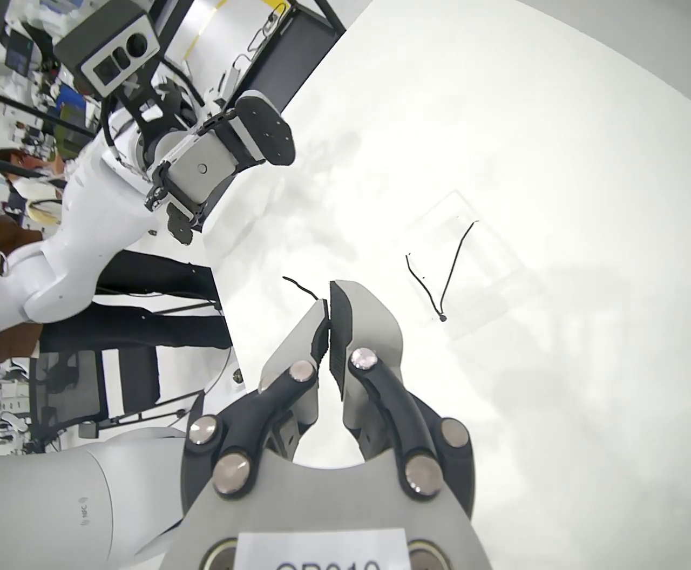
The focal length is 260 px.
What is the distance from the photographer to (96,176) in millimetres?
305

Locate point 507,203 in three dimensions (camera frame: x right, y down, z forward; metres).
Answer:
(0.160, -0.074, 0.241)

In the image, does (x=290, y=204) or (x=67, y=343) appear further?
(x=67, y=343)

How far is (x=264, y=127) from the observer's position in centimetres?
20.3

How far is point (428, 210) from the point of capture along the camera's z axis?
28.5 cm

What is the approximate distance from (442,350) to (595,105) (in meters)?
0.264

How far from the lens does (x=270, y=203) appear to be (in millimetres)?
439

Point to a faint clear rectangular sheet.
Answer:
(485, 280)

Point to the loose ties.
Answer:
(453,264)

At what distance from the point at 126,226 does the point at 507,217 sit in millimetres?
463

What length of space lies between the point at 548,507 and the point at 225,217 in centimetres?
59.5

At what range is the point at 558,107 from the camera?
8.78 inches

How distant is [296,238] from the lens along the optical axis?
395 millimetres

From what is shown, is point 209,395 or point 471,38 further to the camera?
point 209,395

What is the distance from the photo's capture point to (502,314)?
0.234 meters

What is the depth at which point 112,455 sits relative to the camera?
15.99 inches

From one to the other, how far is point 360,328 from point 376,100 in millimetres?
361

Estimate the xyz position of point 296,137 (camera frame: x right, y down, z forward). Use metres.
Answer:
(-0.071, -0.235, 0.421)

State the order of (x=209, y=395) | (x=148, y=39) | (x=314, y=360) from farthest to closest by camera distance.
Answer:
(x=209, y=395)
(x=148, y=39)
(x=314, y=360)
